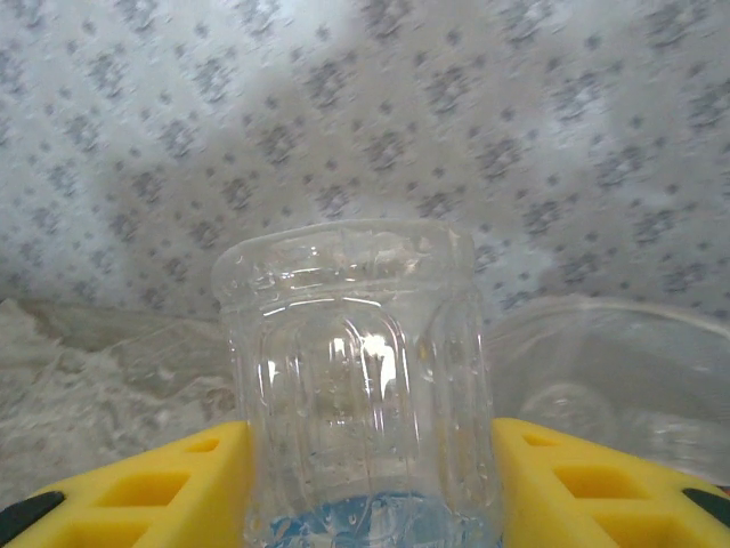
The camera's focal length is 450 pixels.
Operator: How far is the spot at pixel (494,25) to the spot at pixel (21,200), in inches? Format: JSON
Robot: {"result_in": 24.3}
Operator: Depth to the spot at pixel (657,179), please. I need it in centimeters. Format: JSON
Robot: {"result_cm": 43.7}
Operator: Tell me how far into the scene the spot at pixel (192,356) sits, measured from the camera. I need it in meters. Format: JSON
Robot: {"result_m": 0.630}
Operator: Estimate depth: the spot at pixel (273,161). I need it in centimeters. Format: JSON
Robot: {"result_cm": 49.1}
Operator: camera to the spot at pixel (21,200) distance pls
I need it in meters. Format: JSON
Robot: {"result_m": 0.586}
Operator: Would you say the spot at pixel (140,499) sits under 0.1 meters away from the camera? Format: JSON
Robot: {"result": true}
